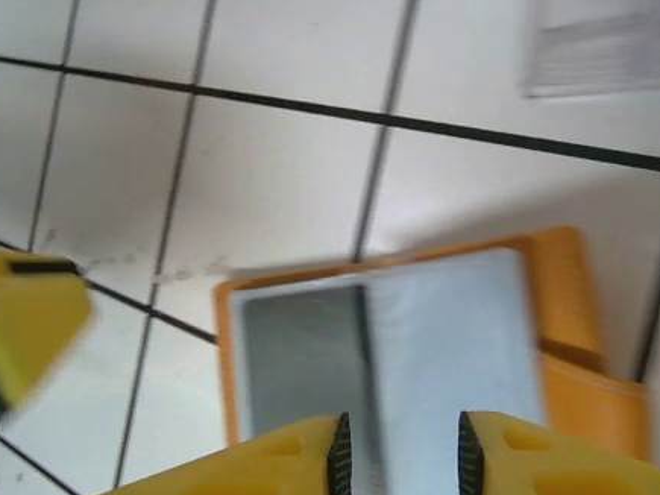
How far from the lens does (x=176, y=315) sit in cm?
26.8

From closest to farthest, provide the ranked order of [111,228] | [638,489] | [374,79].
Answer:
[638,489]
[374,79]
[111,228]

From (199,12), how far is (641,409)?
0.23 meters

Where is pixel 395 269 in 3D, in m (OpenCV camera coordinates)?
(0.021, 0.007, 0.189)

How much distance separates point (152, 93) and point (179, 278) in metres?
0.09

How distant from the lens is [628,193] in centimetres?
16.3

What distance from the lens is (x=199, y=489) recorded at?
0.07m

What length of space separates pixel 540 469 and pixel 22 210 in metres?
0.33

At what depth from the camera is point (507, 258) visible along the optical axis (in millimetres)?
166

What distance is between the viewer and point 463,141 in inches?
7.59

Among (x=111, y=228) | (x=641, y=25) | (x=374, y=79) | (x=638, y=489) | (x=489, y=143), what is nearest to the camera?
(x=638, y=489)

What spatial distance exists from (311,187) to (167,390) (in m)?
0.11

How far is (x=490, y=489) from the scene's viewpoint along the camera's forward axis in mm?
71

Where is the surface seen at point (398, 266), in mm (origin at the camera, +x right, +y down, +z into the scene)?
(22, 6, 192)

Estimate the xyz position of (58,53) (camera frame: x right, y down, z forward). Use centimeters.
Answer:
(-14.2, -10.2, 32.5)

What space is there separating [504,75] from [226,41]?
4.94 inches

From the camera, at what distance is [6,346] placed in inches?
6.74

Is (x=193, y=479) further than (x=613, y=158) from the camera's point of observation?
No

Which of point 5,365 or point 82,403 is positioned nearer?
point 5,365

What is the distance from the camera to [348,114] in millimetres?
220

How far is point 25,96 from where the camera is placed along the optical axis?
342 mm

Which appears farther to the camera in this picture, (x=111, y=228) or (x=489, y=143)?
(x=111, y=228)

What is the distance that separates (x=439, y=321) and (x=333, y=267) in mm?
55
